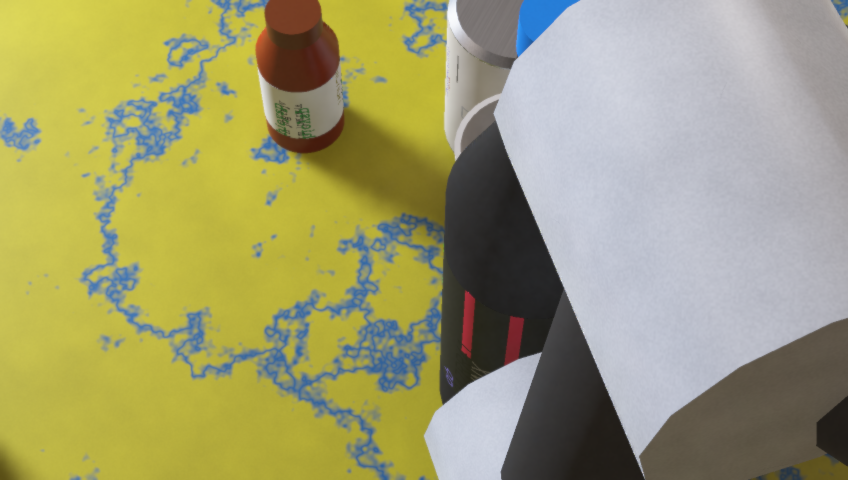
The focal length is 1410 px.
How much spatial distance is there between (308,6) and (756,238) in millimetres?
491

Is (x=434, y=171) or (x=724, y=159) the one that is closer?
(x=724, y=159)

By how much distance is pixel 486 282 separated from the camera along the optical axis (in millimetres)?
576

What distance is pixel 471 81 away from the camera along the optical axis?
2.409ft

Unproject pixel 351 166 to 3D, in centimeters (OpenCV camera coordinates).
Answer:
(-4.2, -4.2, 80.7)

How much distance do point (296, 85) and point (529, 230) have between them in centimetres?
24.9

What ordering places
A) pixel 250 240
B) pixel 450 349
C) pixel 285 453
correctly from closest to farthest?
1. pixel 450 349
2. pixel 285 453
3. pixel 250 240

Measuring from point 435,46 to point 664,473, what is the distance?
1.845 feet

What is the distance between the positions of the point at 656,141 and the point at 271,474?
1.495 ft

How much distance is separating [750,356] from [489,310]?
0.323 meters

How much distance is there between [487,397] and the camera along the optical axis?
1.570ft

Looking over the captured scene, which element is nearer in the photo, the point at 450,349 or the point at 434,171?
the point at 450,349

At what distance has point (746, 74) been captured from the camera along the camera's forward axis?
0.980 ft

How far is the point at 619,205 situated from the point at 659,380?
0.039 m

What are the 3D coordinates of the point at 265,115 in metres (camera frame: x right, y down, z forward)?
(-0.091, -0.071, 0.808)

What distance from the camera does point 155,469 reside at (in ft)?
2.342

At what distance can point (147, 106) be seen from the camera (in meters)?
0.828

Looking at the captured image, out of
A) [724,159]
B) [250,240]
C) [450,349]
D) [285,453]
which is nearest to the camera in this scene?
[724,159]

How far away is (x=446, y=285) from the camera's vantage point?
622 millimetres

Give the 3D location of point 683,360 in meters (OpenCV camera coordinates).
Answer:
(0.052, 0.024, 0.284)

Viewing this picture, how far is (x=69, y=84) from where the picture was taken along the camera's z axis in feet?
2.741

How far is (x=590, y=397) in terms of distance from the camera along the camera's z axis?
36.2cm

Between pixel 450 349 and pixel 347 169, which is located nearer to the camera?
pixel 450 349
